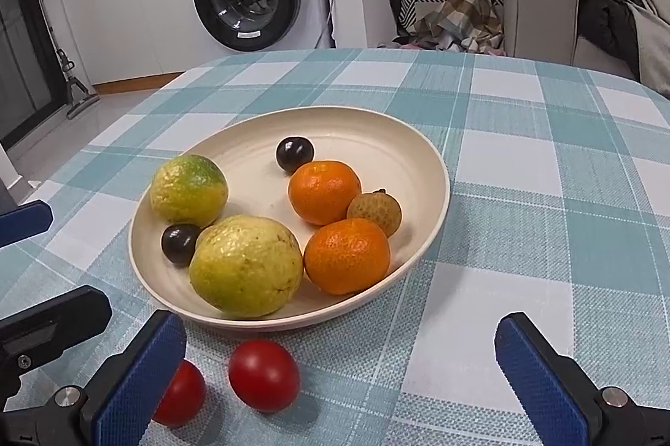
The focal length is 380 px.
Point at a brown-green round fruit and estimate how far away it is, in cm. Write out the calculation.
Position in the image: (376, 207)
Endpoints: (354, 198), (401, 220)
Apparent size = √((401 − 354)² + (220 − 198)²) = 52 px
Actual size ≈ 2.7 cm
Depth = focal length × actual size ÷ apparent size = 380 × 2.7 ÷ 52 = 19.7 cm
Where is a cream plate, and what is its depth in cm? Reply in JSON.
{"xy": [389, 155], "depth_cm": 26.1}
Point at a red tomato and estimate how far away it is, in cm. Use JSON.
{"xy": [263, 373], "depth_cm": 13.4}
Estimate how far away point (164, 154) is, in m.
0.332
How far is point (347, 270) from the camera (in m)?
0.161
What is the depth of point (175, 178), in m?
0.206
